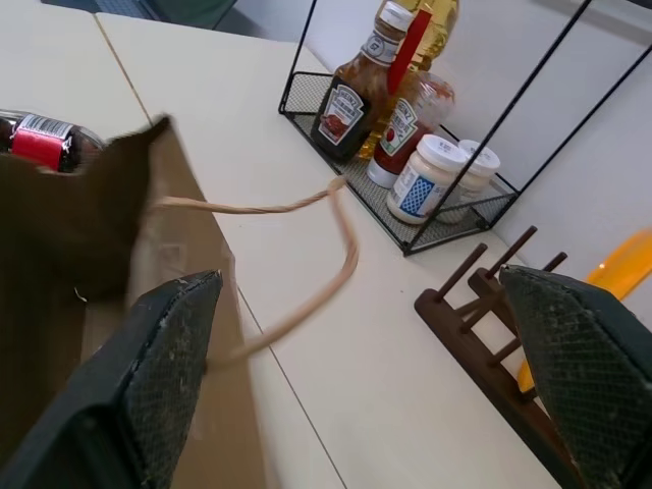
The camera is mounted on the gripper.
How far away does the point at column 582, row 372 sit from the point where this was shot? A rough figure will do. Spell it out. Seventy-one millimetres.
How long would a straight line from the point at column 411, row 97 to the point at column 136, row 74 be? A rough figure will do. Spell it out. Three hundred fifty-four millimetres.
Which is at a greater distance from the camera, the point at column 136, row 74 or the point at column 467, row 362? The point at column 136, row 74.
Need depth of the point at column 307, row 422 from the camera. A rough figure will do. Spell it out. Two hundred seventy-five millimetres.
Check the photo: how much farther is the point at column 411, row 97 than the point at column 598, row 459? A rough figure will do. Spell it out. Four hundred six millimetres.
